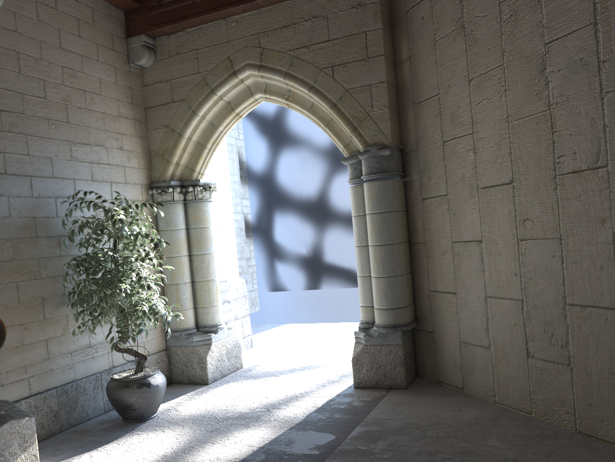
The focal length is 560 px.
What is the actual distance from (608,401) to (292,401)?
2.04 meters

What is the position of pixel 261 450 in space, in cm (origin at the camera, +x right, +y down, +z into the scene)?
(-25, 121, 303)

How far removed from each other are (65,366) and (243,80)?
253 cm

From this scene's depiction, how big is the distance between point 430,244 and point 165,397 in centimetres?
237

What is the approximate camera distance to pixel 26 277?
141 inches

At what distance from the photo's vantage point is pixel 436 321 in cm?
400

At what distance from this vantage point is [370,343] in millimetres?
4058

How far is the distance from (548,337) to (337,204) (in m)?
3.39

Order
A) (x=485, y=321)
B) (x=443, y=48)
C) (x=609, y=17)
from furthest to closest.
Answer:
(x=443, y=48), (x=485, y=321), (x=609, y=17)

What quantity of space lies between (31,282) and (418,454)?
263 cm

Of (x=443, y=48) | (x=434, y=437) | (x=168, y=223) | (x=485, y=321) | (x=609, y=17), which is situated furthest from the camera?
(x=168, y=223)

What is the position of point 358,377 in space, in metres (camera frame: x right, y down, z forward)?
(0.38, 1.09, 4.10)

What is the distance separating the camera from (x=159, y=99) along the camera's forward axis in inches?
188

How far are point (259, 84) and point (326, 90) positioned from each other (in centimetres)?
67

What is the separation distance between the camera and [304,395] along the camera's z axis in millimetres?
4046

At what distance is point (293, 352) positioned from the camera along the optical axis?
5679 mm

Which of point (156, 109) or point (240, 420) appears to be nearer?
point (240, 420)

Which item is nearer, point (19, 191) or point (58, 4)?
point (19, 191)

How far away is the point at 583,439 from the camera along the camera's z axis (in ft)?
9.16

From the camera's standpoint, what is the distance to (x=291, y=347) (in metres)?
5.96

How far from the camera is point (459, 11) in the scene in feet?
11.6

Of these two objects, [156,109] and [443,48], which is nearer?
[443,48]

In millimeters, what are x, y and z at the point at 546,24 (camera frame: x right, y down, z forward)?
(1230, -1057, 2915)
